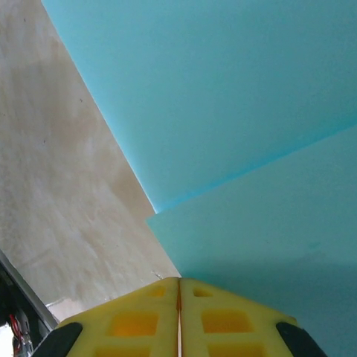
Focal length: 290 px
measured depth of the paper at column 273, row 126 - 3.3 inches
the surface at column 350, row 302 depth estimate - 3.0 inches
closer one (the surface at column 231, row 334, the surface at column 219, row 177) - the surface at column 231, row 334
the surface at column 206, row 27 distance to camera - 3.5 inches
